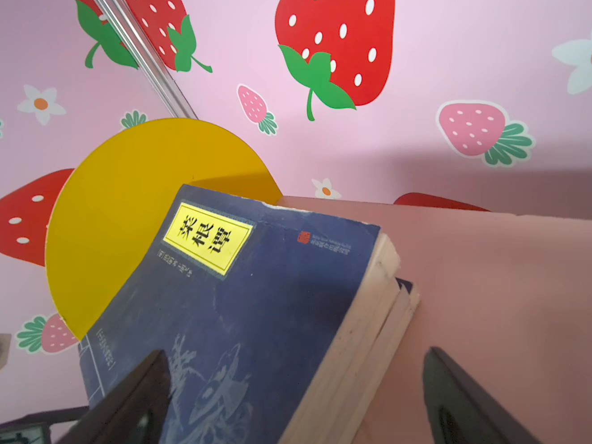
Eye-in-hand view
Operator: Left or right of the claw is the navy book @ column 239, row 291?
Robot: Left.
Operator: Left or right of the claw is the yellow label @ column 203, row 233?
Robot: Left.
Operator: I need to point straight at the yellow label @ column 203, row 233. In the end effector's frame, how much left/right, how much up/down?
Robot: 5.8 cm left and 2.1 cm down.
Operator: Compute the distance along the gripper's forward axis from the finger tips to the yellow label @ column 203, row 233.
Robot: Around 10.5 cm.
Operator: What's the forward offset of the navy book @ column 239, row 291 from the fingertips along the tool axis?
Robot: Around 5.2 cm.
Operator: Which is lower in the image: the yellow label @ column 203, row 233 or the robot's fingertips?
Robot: The robot's fingertips.
